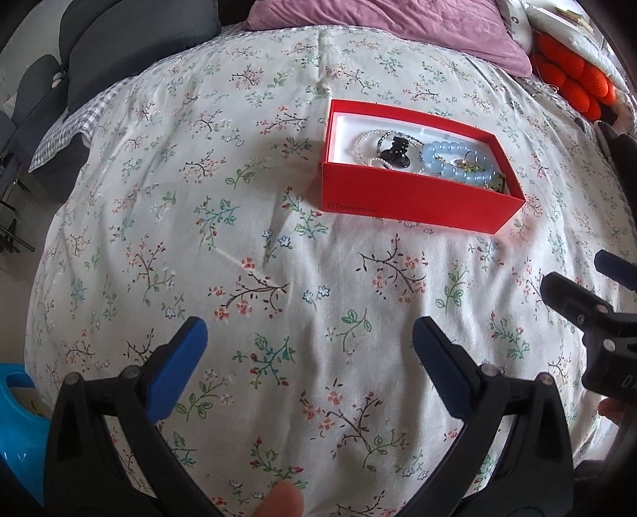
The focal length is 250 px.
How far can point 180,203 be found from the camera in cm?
21.7

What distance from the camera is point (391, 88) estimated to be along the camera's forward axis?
279mm

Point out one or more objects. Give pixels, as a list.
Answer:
- thin pearly strand (364, 145)

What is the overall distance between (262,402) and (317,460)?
0.057 m

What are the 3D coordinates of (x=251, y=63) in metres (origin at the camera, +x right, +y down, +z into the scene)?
(-0.091, -0.302, 0.304)

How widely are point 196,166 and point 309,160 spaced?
4.80 inches

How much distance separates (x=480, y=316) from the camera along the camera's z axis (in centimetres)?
16.0

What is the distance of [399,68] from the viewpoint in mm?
285

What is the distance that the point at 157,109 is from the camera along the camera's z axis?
13.24 inches

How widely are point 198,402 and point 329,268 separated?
0.142m

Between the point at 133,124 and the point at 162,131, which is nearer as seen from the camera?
the point at 162,131

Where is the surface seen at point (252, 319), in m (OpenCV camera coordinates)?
(-0.039, 0.049, 0.166)

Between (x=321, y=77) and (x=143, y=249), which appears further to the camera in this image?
(x=321, y=77)

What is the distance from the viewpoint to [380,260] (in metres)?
0.182

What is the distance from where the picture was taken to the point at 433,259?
0.180 meters

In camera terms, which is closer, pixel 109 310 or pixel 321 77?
pixel 109 310

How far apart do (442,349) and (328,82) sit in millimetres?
339

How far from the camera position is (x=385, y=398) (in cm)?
14.0
